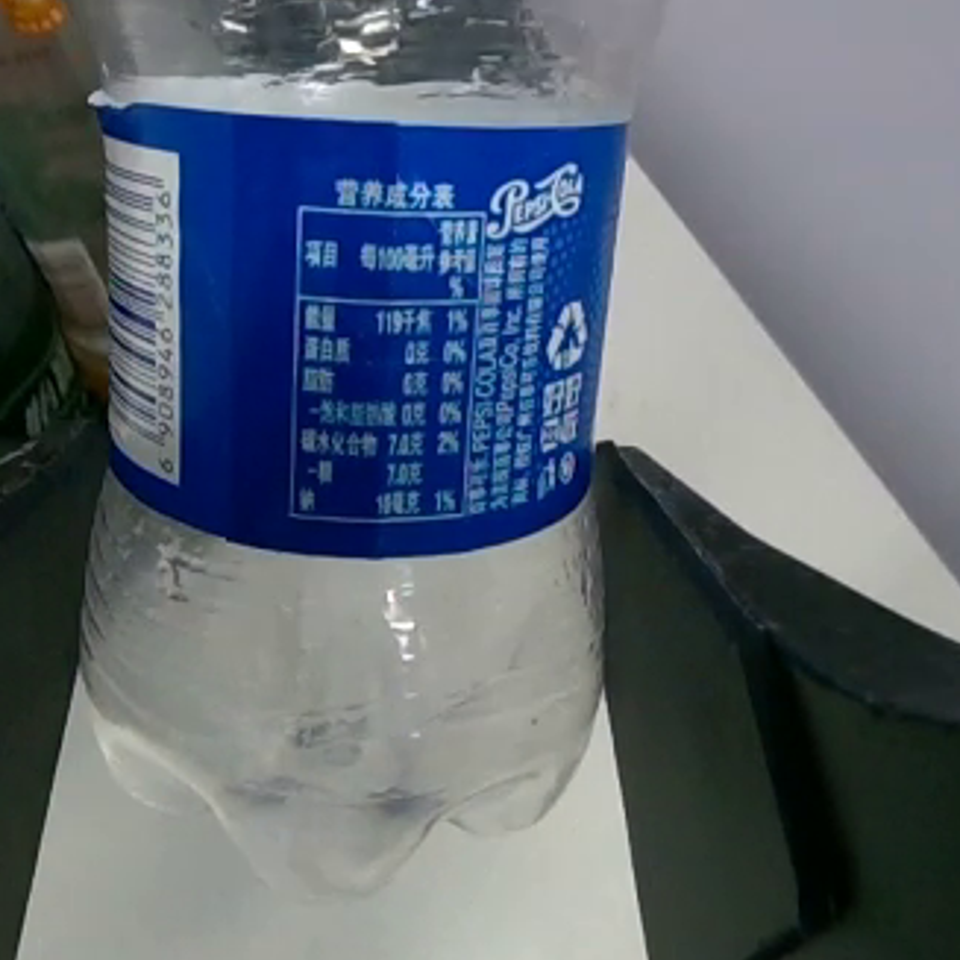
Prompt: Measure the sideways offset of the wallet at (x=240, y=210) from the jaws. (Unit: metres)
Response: I can't tell, because I don't see any wallet.

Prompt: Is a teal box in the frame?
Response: no

